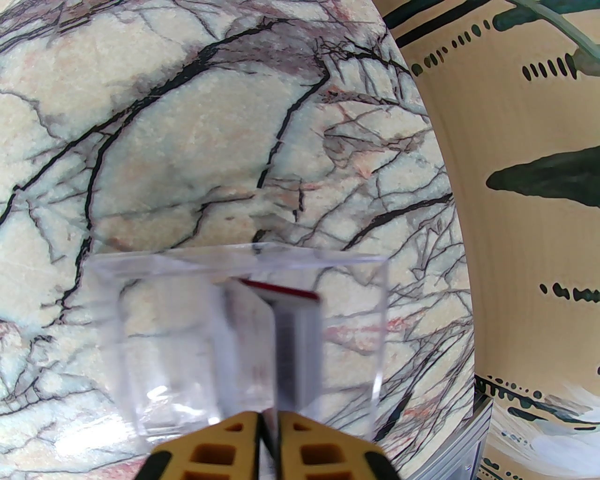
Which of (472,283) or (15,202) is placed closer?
(15,202)

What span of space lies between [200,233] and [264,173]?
4.5 cm

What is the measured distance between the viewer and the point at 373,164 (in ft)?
0.612

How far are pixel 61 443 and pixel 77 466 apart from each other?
0.071 ft

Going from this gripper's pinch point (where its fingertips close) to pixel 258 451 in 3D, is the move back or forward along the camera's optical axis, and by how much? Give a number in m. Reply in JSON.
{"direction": "back", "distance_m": 0.024}

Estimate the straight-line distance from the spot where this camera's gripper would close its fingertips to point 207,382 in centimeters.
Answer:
7.8

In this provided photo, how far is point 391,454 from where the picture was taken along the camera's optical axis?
0.221 meters

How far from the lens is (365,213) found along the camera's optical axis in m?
0.186

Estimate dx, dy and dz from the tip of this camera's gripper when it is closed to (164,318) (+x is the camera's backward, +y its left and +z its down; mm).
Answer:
(-58, 55, -11)

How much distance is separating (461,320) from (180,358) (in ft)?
0.763

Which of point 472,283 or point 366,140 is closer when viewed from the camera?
point 366,140

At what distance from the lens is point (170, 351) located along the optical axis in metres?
0.149

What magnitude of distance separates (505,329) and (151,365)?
0.340 meters

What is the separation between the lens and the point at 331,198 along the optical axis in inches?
6.97

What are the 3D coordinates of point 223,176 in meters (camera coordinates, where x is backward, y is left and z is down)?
(-0.154, 0.024, -0.033)

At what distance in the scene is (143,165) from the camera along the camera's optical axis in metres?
0.140

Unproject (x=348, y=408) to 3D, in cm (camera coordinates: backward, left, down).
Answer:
(-19.4, -5.4, 11.7)

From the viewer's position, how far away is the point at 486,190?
0.235 meters

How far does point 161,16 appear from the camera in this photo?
0.437ft

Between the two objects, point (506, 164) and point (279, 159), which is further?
point (506, 164)

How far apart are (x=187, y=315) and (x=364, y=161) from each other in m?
0.136

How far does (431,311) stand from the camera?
216 mm

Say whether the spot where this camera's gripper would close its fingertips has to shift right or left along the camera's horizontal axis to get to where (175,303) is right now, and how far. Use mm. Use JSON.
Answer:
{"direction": "left", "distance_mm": 49}

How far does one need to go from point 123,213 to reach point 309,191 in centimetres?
9.8

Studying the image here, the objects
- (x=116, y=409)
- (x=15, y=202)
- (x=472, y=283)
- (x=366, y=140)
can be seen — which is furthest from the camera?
(x=472, y=283)

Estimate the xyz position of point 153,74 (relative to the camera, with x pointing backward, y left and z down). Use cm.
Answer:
(-13.7, 6.1, -8.7)

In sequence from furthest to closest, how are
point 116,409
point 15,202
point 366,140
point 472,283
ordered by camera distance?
1. point 472,283
2. point 366,140
3. point 116,409
4. point 15,202
